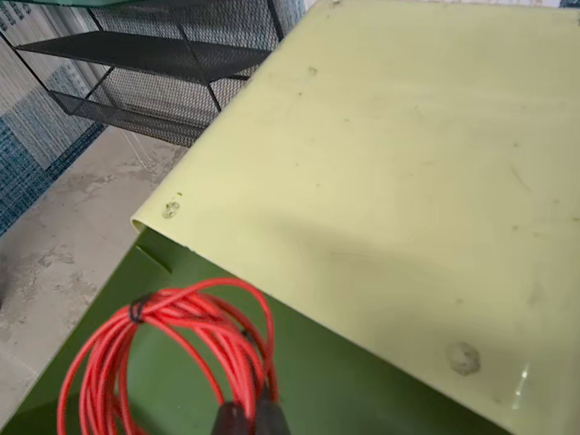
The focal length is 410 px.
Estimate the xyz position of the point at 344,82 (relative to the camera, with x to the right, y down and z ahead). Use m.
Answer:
(0.028, -0.069, 0.225)

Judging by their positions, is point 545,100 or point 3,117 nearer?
point 545,100

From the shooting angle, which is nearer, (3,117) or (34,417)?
(34,417)

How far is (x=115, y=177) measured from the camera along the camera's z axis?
1.988ft

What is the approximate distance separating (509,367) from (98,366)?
123 millimetres

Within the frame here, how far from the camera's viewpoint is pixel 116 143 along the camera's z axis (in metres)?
0.660

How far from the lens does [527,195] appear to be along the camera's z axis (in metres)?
0.165

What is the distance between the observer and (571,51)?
0.197m

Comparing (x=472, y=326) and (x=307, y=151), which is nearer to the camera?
(x=472, y=326)

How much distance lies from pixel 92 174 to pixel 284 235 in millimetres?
546

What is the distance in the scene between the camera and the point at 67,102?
561mm

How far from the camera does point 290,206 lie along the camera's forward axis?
0.185 m

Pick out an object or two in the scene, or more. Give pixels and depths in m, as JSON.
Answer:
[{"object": "red-orange earphone coil", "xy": [108, 391], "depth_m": 0.114}]

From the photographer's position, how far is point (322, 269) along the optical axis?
0.538ft

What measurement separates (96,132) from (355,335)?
2.355 ft

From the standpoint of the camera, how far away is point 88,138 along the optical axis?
2.362 ft

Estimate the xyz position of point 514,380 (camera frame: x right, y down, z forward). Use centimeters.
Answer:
(6.7, 4.6, 13.5)

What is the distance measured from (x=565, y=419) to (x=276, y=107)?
0.560ft
